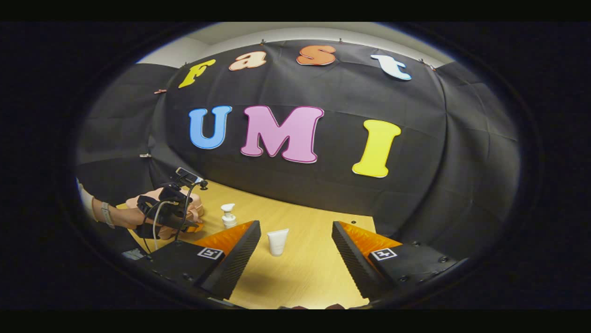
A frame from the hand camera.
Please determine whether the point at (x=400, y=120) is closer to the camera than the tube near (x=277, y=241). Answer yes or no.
no
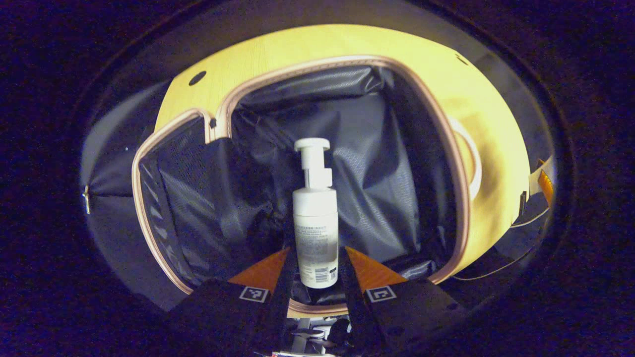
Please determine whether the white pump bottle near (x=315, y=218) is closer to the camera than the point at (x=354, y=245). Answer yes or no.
yes
